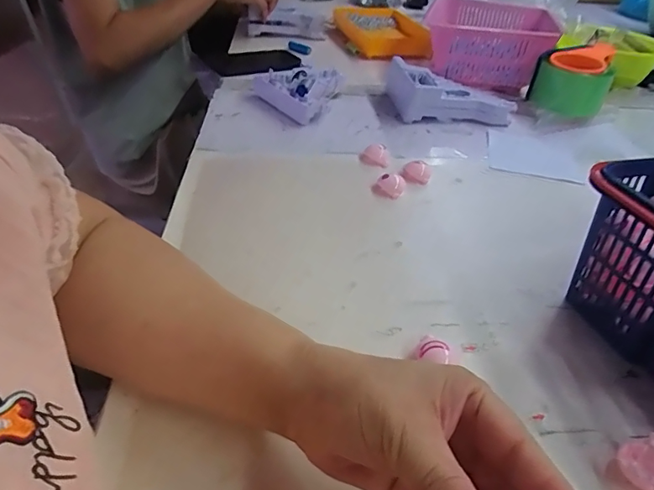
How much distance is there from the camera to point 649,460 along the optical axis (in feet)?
0.847

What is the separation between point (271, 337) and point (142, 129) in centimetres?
83.6

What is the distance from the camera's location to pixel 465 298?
37.2 centimetres

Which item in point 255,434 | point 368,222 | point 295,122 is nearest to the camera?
point 255,434

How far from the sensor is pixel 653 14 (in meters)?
1.404

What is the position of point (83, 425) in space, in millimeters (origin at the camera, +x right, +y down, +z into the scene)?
(-112, 84, 216)

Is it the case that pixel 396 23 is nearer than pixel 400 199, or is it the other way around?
pixel 400 199

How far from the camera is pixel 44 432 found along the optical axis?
0.205m

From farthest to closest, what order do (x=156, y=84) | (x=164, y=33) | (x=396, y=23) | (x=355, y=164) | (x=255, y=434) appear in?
(x=396, y=23) > (x=156, y=84) > (x=164, y=33) > (x=355, y=164) > (x=255, y=434)

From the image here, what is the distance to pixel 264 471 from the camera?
248mm

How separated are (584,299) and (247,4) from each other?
32.83 inches

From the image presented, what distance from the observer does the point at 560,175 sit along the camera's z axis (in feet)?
1.841

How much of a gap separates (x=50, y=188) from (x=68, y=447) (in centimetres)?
14.4

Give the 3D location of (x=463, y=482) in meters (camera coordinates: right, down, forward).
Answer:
(0.050, 0.087, 0.166)

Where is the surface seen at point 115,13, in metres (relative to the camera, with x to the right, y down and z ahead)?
(-0.331, -0.364, 0.770)

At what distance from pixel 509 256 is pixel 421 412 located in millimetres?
273

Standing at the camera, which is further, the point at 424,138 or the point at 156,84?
the point at 156,84

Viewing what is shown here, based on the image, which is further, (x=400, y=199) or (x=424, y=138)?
(x=424, y=138)

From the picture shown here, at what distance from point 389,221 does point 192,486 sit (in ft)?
0.980

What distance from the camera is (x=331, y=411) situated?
0.653ft

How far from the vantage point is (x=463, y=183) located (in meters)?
0.539

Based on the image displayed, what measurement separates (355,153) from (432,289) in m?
0.248

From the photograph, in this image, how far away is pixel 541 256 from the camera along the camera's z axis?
417mm
